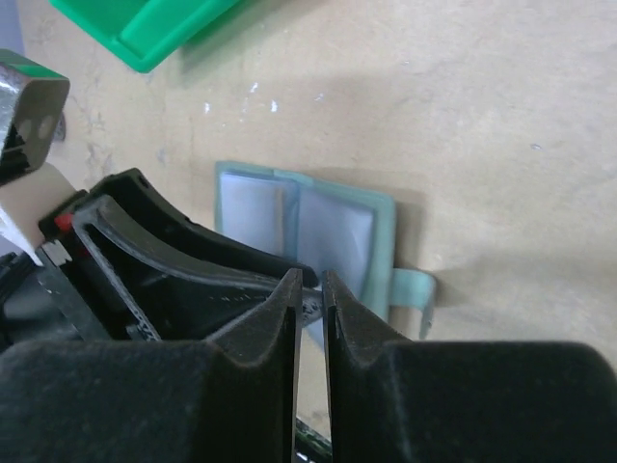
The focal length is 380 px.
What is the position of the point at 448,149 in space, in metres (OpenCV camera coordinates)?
(0.063, -0.041, 0.176)

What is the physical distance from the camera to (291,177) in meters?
0.242

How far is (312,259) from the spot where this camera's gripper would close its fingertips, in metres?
0.087

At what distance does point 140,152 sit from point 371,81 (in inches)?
10.20

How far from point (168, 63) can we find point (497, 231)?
10.93 inches

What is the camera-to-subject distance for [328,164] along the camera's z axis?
22.3 cm

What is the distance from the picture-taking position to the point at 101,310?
0.155 m

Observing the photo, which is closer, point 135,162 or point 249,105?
point 249,105

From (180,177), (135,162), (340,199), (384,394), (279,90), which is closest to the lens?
(384,394)

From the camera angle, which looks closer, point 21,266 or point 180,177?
point 21,266

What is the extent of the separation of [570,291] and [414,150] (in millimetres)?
93

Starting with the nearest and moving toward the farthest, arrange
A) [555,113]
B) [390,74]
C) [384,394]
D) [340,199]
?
[384,394] → [555,113] → [390,74] → [340,199]

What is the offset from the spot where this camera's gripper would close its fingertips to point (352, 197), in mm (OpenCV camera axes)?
(22, -38, 60)

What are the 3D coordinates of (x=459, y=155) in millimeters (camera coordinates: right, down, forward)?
(67, -37, 174)

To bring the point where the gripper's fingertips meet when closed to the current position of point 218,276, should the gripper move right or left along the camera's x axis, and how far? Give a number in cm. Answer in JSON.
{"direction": "left", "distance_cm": 4.2}

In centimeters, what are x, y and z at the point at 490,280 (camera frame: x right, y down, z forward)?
(8.3, 2.1, 17.8)

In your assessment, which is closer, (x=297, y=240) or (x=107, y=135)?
(x=297, y=240)

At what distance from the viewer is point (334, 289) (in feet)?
0.382

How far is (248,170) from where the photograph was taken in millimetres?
269

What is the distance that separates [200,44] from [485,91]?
207mm

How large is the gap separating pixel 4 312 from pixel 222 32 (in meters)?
0.209

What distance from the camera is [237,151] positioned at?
0.272 m

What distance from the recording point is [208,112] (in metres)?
0.283

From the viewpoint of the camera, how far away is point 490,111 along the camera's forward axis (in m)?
0.162

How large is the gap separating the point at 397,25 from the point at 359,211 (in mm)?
91

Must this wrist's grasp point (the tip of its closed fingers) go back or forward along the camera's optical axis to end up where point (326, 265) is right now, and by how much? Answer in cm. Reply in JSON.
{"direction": "forward", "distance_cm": 8.0}

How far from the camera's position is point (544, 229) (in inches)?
6.23
